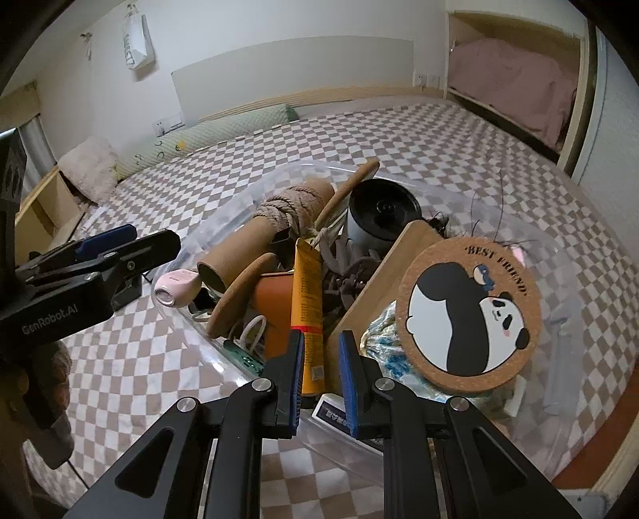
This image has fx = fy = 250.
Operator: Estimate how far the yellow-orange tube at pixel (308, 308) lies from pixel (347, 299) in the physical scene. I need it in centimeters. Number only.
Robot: 3.5
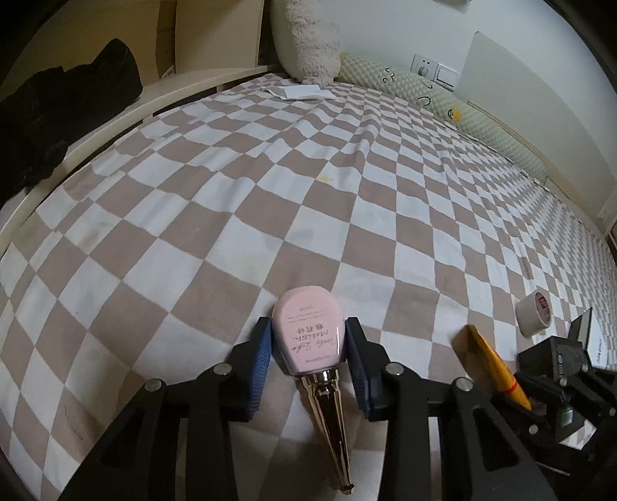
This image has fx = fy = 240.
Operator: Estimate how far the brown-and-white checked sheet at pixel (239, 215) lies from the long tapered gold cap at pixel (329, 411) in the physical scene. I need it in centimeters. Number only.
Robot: 13.2
